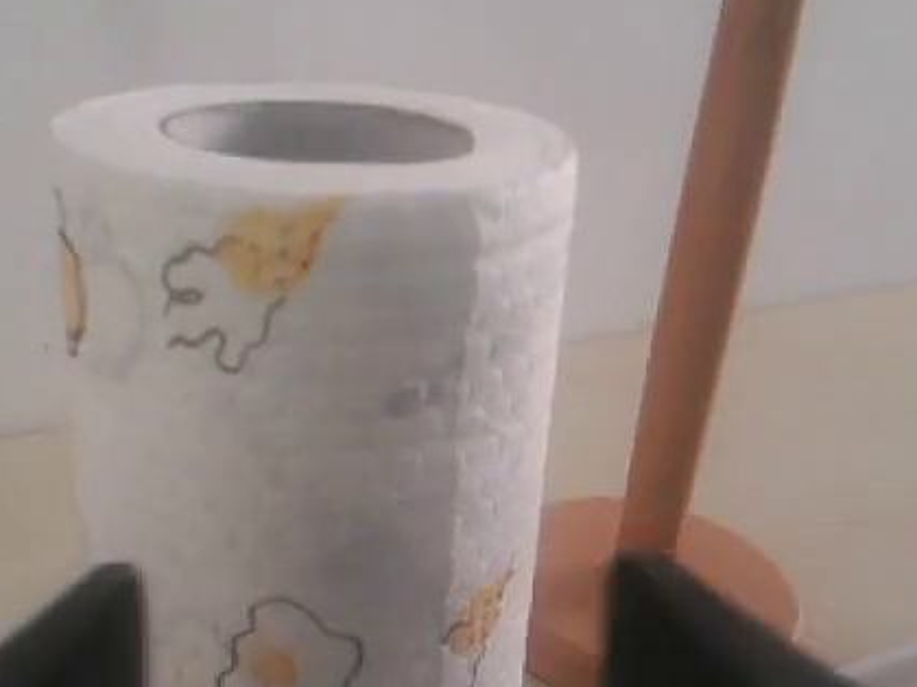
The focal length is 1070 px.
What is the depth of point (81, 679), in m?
0.099
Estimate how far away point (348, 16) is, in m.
0.546
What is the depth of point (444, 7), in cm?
56.6
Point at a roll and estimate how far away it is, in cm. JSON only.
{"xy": [317, 356], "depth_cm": 14.2}
